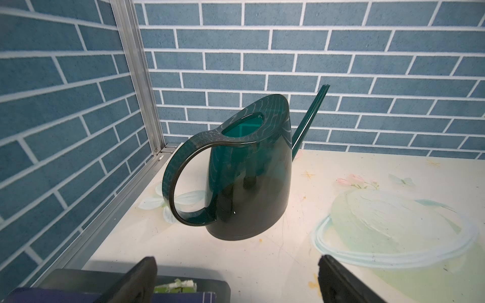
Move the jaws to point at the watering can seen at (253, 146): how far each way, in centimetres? right by 1.8 / up by 1.6
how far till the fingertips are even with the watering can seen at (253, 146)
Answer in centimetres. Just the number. 11.6
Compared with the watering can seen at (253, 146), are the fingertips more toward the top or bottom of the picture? bottom
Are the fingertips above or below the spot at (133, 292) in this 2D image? above
